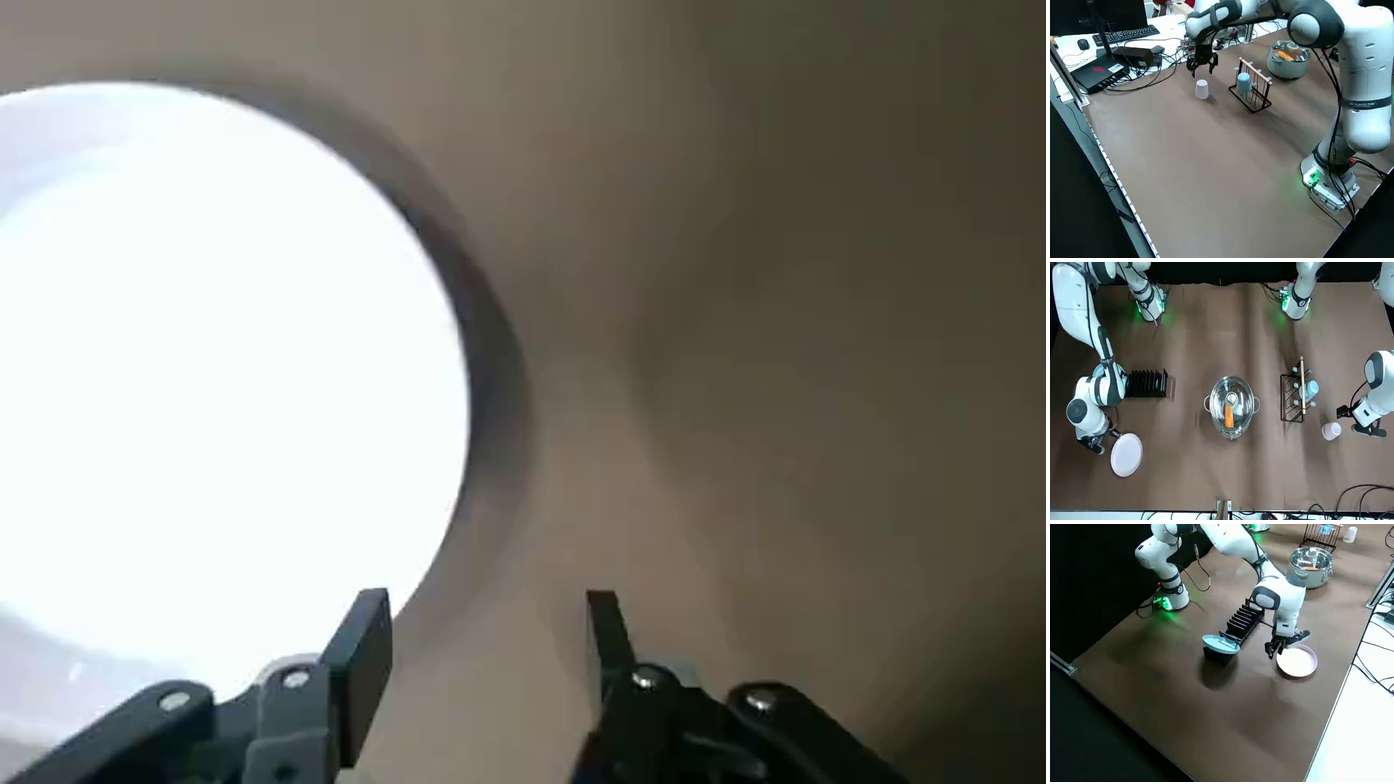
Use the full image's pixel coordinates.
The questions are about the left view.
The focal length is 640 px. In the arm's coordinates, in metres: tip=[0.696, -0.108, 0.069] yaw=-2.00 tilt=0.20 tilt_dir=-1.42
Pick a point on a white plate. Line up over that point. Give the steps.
White plate: pixel (230, 393)
Going straight down, the gripper lands at: (472, 558)
Gap right in the picture ~ -0.075 m
Gap up in the picture ~ 0.055 m
Picture right, in the arm's axes = (cos(yaw), sin(yaw)) = (cos(-2.00), sin(-2.00)) = (-0.416, -0.909)
Picture up, in the arm's axes = (-sin(yaw), cos(yaw)) = (0.909, -0.416)
Move = gap right * picture right + gap up * picture up = -0.075 * (-0.416, -0.909) + 0.055 * (0.909, -0.416) = (0.081, 0.045) m
Target = tip + move = (0.696, -0.108) + (0.081, 0.045) = (0.777, -0.063) m
Distance to move = sqrt(0.081**2 + 0.045**2) = 0.093 m
Lined up to begin with (within 0.02 m)? 0.093 >= 0.02, so no
